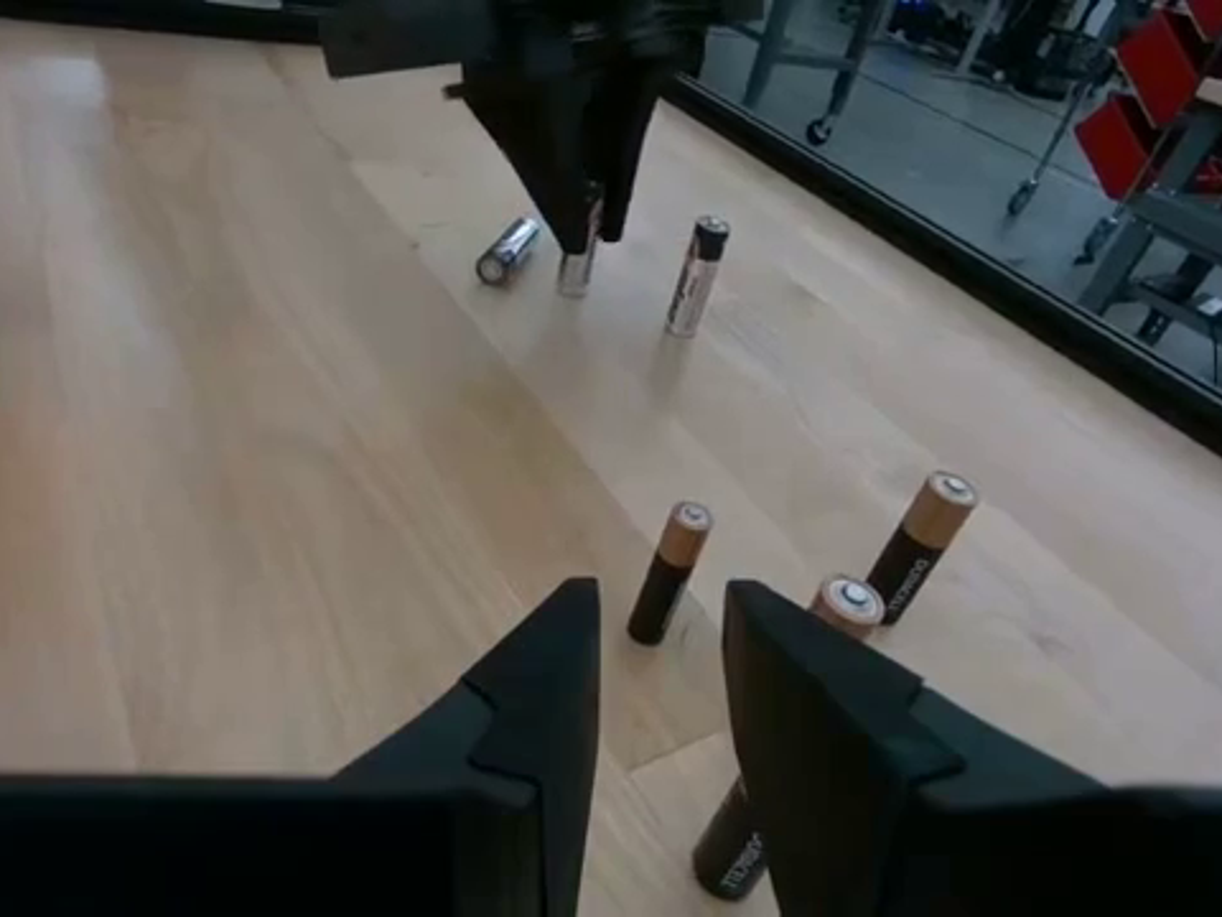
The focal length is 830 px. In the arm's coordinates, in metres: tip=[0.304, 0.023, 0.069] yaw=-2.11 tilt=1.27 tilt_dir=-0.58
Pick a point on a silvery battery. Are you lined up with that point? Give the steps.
Silvery battery: pixel (711, 238)
Where the gripper would land if lowered straight down: (581, 893)
Gap right in the image ~ 0.042 m
Gap up in the image ~ 0.230 m
Image right, in the arm's axes = (cos(yaw), sin(yaw)) = (cos(-2.11), sin(-2.11)) = (-0.513, -0.858)
Image up, in the arm's axes = (-sin(yaw), cos(yaw)) = (0.858, -0.513)
Move = gap right * image right + gap up * image up = 0.042 * (-0.513, -0.858) + 0.230 * (0.858, -0.513) = (0.176, -0.154) m
Target = tip + move = (0.304, 0.023) + (0.176, -0.154) = (0.480, -0.131) m
Length of the move = sqrt(0.176**2 + (-0.154)**2) = 0.234 m
Lined up (within 0.02 m)? 0.234 >= 0.02, so no
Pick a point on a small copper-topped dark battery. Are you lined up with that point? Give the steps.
Small copper-topped dark battery: pixel (688, 526)
Where the gripper would land if lowered straight down: (581, 893)
Gap right in the image ~ 0.018 m
Gap up in the image ~ 0.064 m
Image right, in the arm's axes = (cos(yaw), sin(yaw)) = (cos(-2.11), sin(-2.11)) = (-0.513, -0.858)
Image up, in the arm's axes = (-sin(yaw), cos(yaw)) = (0.858, -0.513)
Move = gap right * image right + gap up * image up = 0.018 * (-0.513, -0.858) + 0.064 * (0.858, -0.513) = (0.046, -0.048) m
Target = tip + move = (0.304, 0.023) + (0.046, -0.048) = (0.350, -0.025) m
Length of the move = sqrt(0.046**2 + (-0.048)**2) = 0.066 m
Lined up (within 0.02 m)? 0.066 >= 0.02, so no
